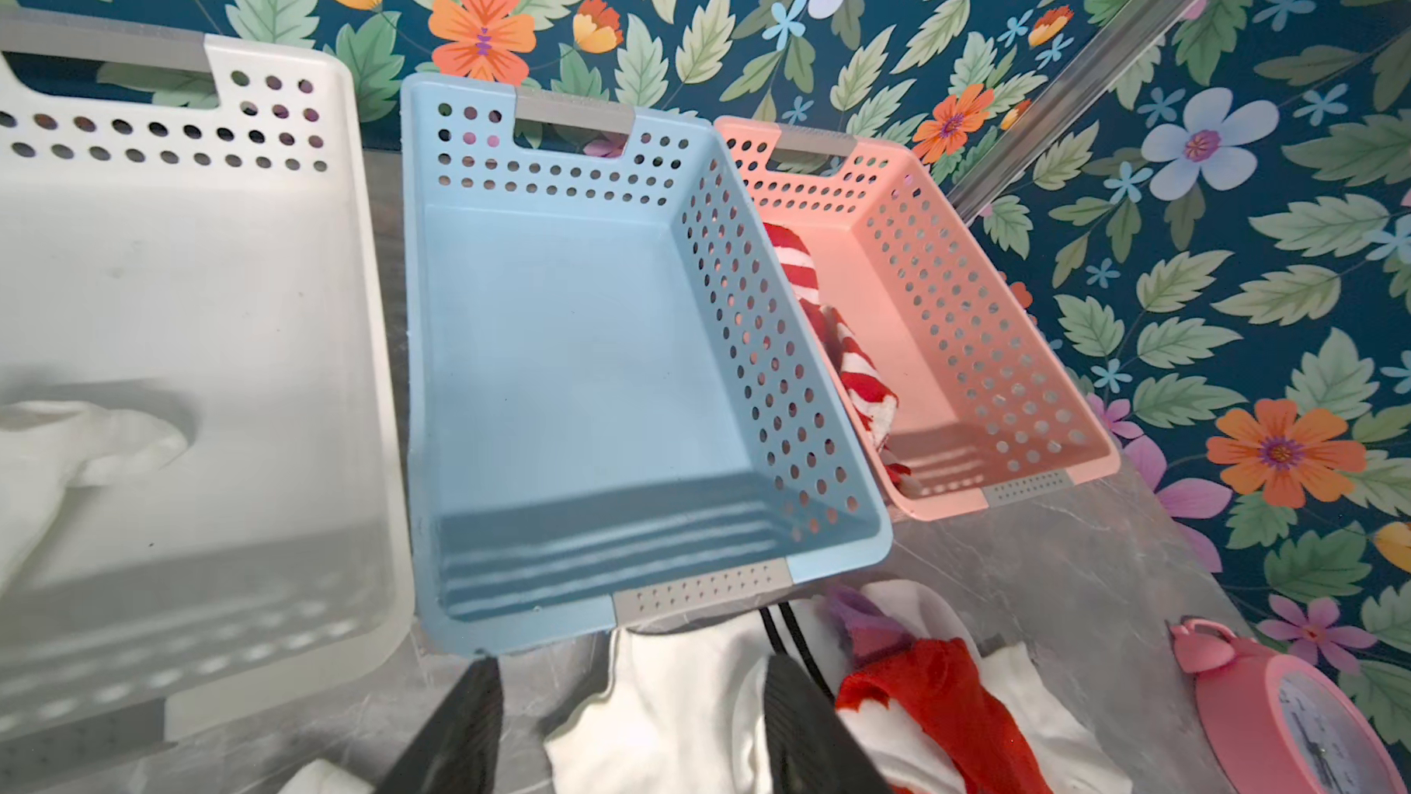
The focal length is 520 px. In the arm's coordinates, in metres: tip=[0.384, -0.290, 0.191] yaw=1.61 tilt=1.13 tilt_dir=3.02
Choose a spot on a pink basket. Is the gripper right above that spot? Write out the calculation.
Pink basket: at (995, 435)
Where the gripper would land: (511, 747)
Offset right in the image ≈ 0.339 m
Offset up in the image ≈ 0.196 m
Image right, in the arm's axes = (cos(yaw), sin(yaw)) = (cos(1.61), sin(1.61)) = (-0.039, 0.999)
Image up, in the arm's axes = (-sin(yaw), cos(yaw)) = (-0.999, -0.039)
Move = offset right × image right + offset up × image up = 0.339 × (-0.039, 0.999) + 0.196 × (-0.999, -0.039) = (-0.209, 0.331) m
Target = tip + move = (0.384, -0.290) + (-0.209, 0.331) = (0.175, 0.041) m
Distance to move = √((-0.209)² + 0.331²) = 0.391 m
Lined up (within 0.02 m)? 0.391 ≥ 0.02, so no
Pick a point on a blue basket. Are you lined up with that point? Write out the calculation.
Blue basket: at (638, 474)
Where the gripper would land: (511, 747)
Offset right in the image ≈ 0.055 m
Offset up in the image ≈ 0.131 m
Image right, in the arm's axes = (cos(yaw), sin(yaw)) = (cos(1.61), sin(1.61)) = (-0.039, 0.999)
Image up, in the arm's axes = (-sin(yaw), cos(yaw)) = (-0.999, -0.039)
Move = offset right × image right + offset up × image up = 0.055 × (-0.039, 0.999) + 0.131 × (-0.999, -0.039) = (-0.133, 0.050) m
Target = tip + move = (0.384, -0.290) + (-0.133, 0.050) = (0.251, -0.240) m
Distance to move = √((-0.133)² + 0.050²) = 0.142 m
Lined up (within 0.02 m)? 0.142 ≥ 0.02, so no
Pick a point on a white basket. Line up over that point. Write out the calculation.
White basket: at (162, 280)
Where the gripper would land: (511, 747)
Offset right in the image ≈ -0.212 m
Offset up in the image ≈ 0.188 m
Image right, in the arm's axes = (cos(yaw), sin(yaw)) = (cos(1.61), sin(1.61)) = (-0.039, 0.999)
Image up, in the arm's axes = (-sin(yaw), cos(yaw)) = (-0.999, -0.039)
Move = offset right × image right + offset up × image up = -0.212 × (-0.039, 0.999) + 0.188 × (-0.999, -0.039) = (-0.180, -0.219) m
Target = tip + move = (0.384, -0.290) + (-0.180, -0.219) = (0.204, -0.509) m
Distance to move = √((-0.180)² + (-0.219)²) = 0.283 m
Lined up to begin with (within 0.02 m)? 0.283 ≥ 0.02, so no
